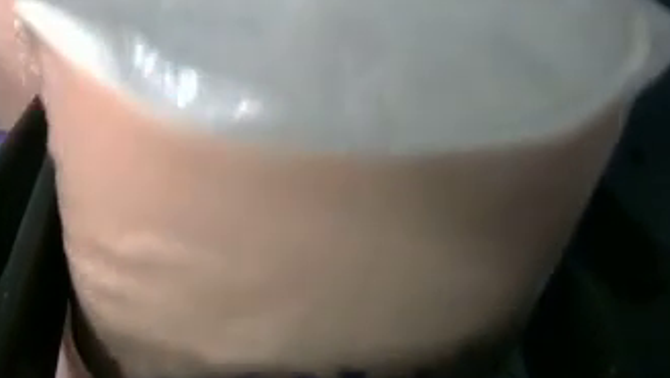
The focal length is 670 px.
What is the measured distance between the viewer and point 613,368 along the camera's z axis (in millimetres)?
82

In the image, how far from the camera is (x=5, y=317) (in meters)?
0.074

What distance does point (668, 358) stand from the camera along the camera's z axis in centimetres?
8.1

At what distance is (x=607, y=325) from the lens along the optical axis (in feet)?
0.277

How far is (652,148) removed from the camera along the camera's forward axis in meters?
0.196

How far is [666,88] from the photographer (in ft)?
0.607
